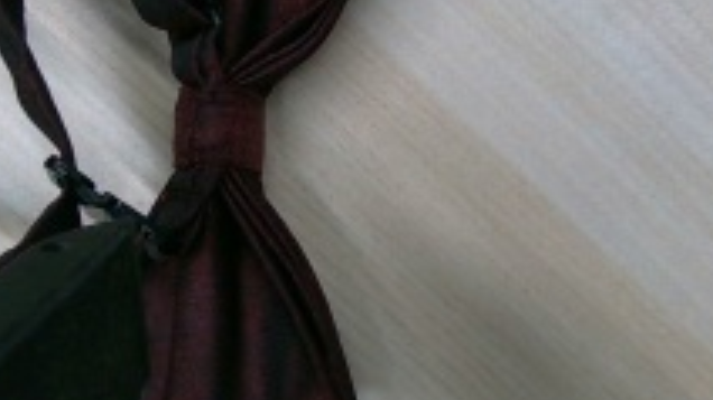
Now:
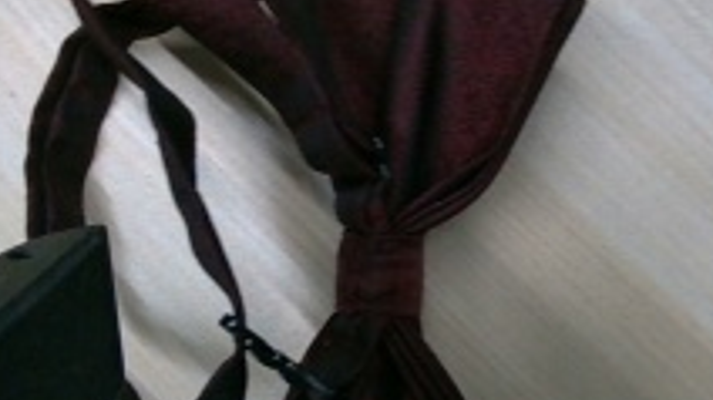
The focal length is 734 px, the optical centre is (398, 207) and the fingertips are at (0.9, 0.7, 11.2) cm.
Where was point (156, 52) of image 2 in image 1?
out of view
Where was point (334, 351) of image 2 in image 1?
[171, 203]
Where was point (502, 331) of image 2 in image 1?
[342, 190]
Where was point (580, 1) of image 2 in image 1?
out of view
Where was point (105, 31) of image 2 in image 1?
out of view
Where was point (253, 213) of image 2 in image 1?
[94, 83]
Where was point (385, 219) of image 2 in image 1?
[219, 70]
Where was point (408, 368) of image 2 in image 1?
[245, 217]
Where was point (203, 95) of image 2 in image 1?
out of view
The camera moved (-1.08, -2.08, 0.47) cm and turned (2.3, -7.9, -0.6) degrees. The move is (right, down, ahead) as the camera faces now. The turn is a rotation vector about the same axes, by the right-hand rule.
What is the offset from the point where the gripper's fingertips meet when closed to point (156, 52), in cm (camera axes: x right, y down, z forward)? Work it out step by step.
Same point in image 1: out of view, so can't triangulate
Estimated depth: about 16.1 cm
Right of the camera = (x - centre x) * depth / focal length = (156 - 398) * 16.1 / 734 = -5.3 cm
Down from the camera = (y - centre y) * depth / focal length = (52 - 207) * 16.1 / 734 = -3.4 cm
From the fingertips = (right, down, depth) - fingertips = (-5.3, -3.4, 16.1) - (0.9, 0.7, 11.2) = (-6.2, -4.1, 4.9) cm
Is that point where the fingertips would close? no
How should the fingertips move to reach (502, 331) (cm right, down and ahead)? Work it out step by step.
Same point in image 1: (342, 190)
Lens distortion: small
With the camera's turn undone = (342, 190) rotated by (-2.3, 7.9, 0.6) degrees = (443, 219)
Parallax in y = 219 - 331 = -112 px
Pixels from centre = 219 - 207 = 12 px
Depth = (focal length * move down - pixels from centre * move ahead) / parallax = (734 * (-2.08) - 12 * 0.47) / (-112) = (-1526.72 - 5.64) / (-112) = -1532.36 / (-112) = 13.7 cm
Right of the camera = (x - centre x) * depth / focal length = (502 - 398) * 13.7 / 734 = 1.9 cm
Down from the camera = (y - centre y) * depth / focal length = (331 - 207) * 13.7 / 734 = 2.3 cm
From the fingertips = (right, down, depth) - fingertips = (1.9, 2.3, 13.7) - (0.9, 0.7, 11.2) = (1.0, 1.6, 2.5) cm
Is that point where the fingertips would close? no
